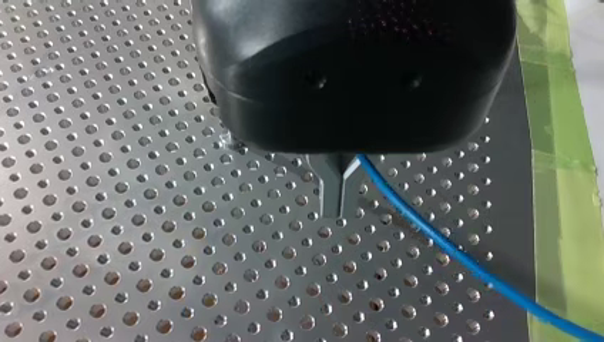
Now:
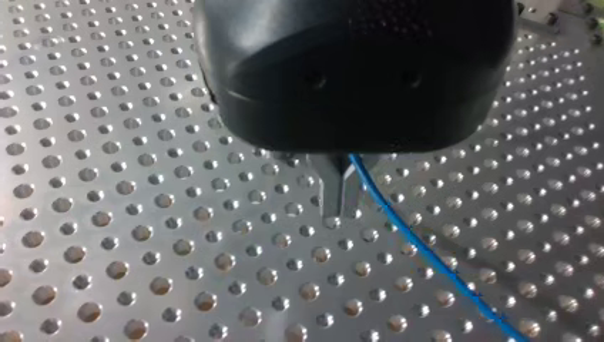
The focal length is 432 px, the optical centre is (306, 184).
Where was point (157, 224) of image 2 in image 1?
[148, 211]
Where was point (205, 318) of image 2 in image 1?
[190, 272]
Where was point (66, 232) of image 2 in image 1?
[86, 226]
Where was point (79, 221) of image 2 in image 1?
[93, 216]
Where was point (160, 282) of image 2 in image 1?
[156, 252]
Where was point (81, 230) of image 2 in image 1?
[96, 222]
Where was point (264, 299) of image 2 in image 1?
[229, 255]
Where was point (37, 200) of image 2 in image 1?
[61, 205]
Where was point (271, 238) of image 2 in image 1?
[231, 211]
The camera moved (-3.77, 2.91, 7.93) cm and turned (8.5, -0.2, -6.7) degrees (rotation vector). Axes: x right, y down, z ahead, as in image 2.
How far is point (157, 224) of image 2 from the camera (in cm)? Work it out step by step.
In image 1: (148, 211)
Lens distortion: small
Without the rotation = (148, 211) rotated by (-8.5, 0.2, 6.7) degrees = (141, 257)
Parallax in y = 257 - 224 = 33 px
Pixels from centre = 257 - 184 = 73 px
Depth = (focal length * move down - pixels from centre * move ahead) / parallax = (432 * 2.91 - 73 * 7.93) / 33 = (1257.12 - 578.89) / 33 = 678.23 / 33 = 20.6 cm
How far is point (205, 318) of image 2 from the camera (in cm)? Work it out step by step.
In image 1: (190, 272)
Lens distortion: small
Without the rotation = (190, 272) rotated by (-8.5, 0.2, 6.7) degrees = (173, 326)
Parallax in x = 173 - 205 = -32 px
Pixels from centre = 173 - 306 = -133 px
Depth = (focal length * move right - pixels from centre * move ahead) / parallax = (432 * (-3.77) - (-133) * 7.93) / (-32) = (-1628.64 - (-1054.69)) / (-32) = -573.95 / (-32) = 17.9 cm
